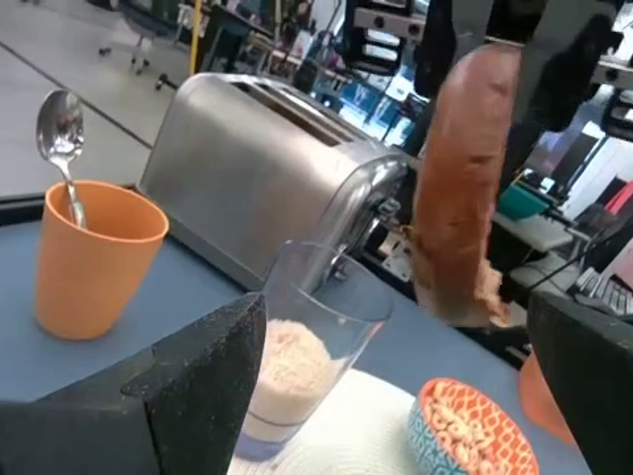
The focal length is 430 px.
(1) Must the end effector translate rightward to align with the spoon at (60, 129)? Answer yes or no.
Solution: no
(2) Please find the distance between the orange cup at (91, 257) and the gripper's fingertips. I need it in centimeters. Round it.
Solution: Close to 27 centimeters.
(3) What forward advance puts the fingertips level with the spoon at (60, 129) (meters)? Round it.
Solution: Still 0.21 meters.
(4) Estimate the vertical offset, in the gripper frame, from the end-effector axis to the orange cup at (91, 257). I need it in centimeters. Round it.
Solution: You'd move 6 centimeters down.
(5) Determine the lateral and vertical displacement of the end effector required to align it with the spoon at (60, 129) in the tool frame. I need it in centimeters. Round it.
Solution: Go 22 centimeters left and 3 centimeters up.
